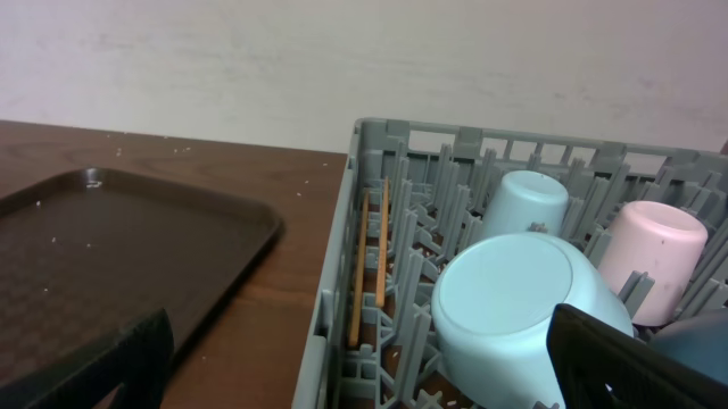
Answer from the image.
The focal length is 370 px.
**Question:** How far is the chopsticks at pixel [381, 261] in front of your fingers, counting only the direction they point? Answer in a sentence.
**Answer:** Depth-wise, along the approach, the chopsticks at pixel [381, 261] lie in front of the fingers by 22.7 cm.

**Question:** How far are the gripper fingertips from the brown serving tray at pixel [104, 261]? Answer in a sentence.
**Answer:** From the fingertips, the distance to the brown serving tray at pixel [104, 261] comes to 35.3 cm.

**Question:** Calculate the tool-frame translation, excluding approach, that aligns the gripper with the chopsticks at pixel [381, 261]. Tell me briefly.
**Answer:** Shift 1.9 cm to the right and 12.7 cm down.

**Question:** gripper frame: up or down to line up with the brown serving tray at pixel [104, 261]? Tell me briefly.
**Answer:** Move down.

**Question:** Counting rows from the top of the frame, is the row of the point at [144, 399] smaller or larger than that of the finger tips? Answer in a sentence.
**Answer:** The row number is larger for the point at [144, 399].

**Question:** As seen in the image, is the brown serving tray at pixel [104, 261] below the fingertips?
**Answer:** No.

